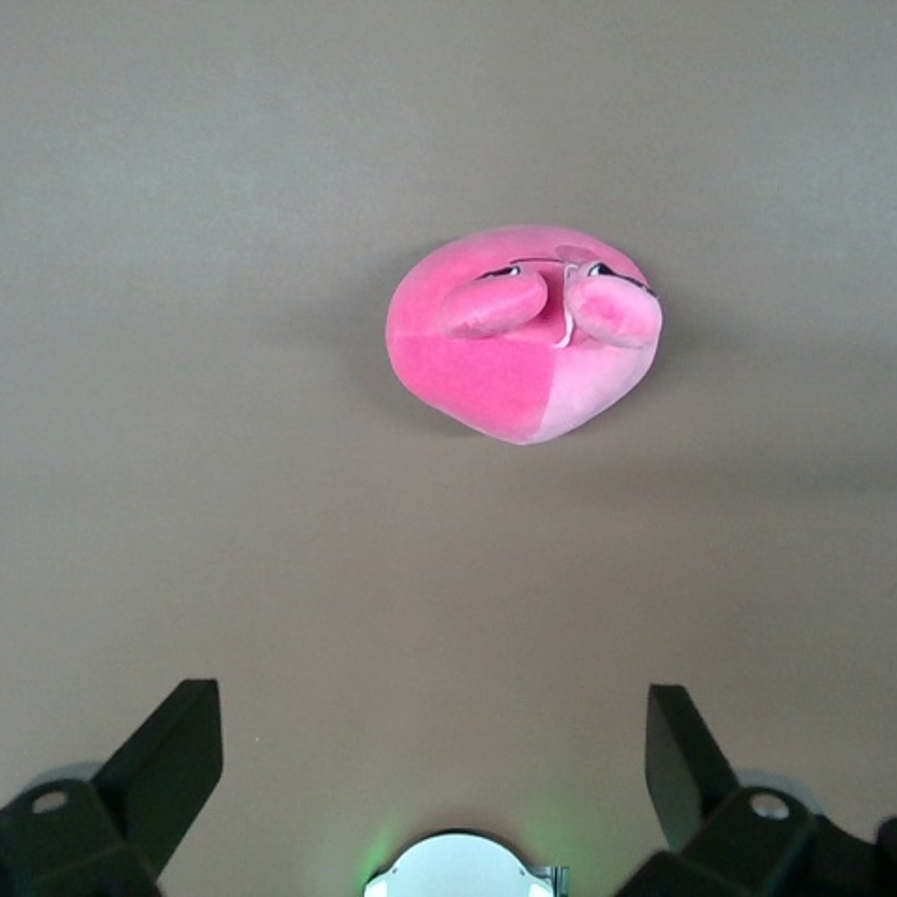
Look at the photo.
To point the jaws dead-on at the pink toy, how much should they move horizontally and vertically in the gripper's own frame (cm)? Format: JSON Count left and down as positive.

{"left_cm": -3.4, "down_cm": -11.3}

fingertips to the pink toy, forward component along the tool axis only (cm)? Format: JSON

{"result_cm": 25.8}

